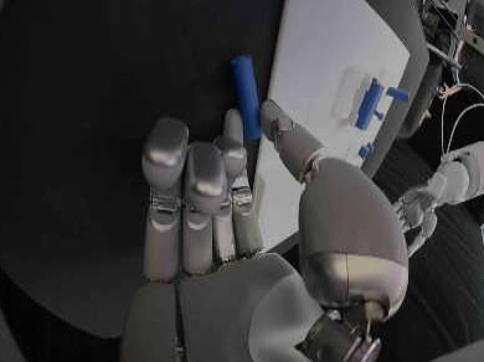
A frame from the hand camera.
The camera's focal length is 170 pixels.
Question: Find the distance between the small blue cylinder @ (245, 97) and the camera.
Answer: The camera sees the small blue cylinder @ (245, 97) at a depth of 4.6 inches.

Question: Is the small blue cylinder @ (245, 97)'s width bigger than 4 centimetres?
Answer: no

